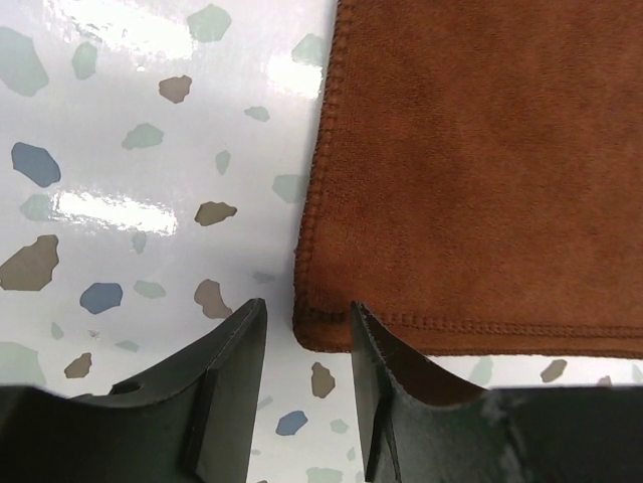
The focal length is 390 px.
How far off is the spot at pixel (112,288) from whoever took this picture (centimetres)? Just the number.
14.7
How far off is the spot at pixel (282,314) from whoever took this picture (centimetres)? Just the number.
16.5
How far off is the spot at pixel (489,245) from whoever took this picture (centimetres)? Just the number.
16.8
How far off is the spot at pixel (533,367) from whoever took this picture (centimetres)? Just the number.
20.4
How far off is the spot at pixel (199,295) from whoever took this picture (centimetres)? Just the number.
15.5
How far off is the spot at pixel (443,273) from whoever took this picture (centimetres)? Just the number.
16.7
Please report the distance between the lens and the spot at pixel (407,356). Use centimetres. Just the number.
9.2
